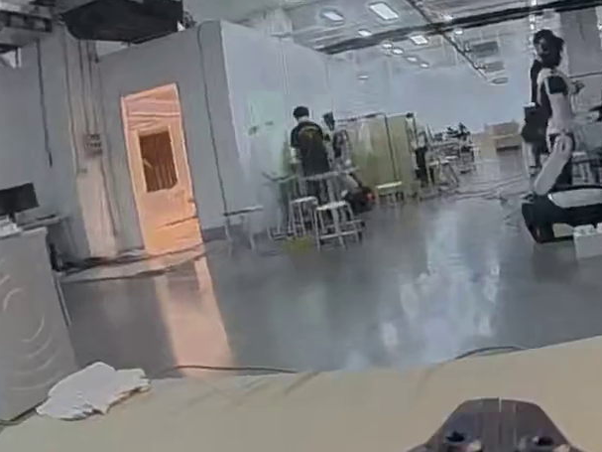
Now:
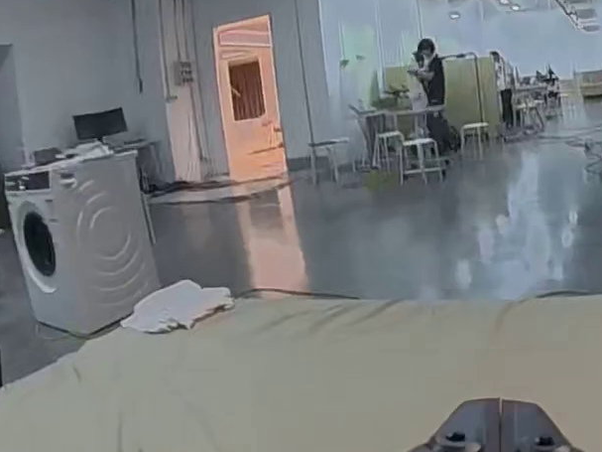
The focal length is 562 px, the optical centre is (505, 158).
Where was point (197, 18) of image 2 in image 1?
[105, 88]
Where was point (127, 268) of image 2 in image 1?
[43, 351]
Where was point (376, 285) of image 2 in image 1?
[300, 355]
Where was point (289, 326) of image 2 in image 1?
[210, 403]
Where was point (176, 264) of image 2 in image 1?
[92, 344]
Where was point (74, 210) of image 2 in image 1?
out of view
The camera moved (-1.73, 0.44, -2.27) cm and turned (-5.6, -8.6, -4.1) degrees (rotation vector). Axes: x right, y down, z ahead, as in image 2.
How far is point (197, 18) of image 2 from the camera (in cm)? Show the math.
Same point in image 1: (105, 88)
Lens distortion: too large to triangulate
Depth by eye ≈ 739.4 cm
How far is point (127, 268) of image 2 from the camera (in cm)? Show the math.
Same point in image 1: (43, 351)
Lens distortion: too large to triangulate
Depth by eye ≈ 247.5 cm
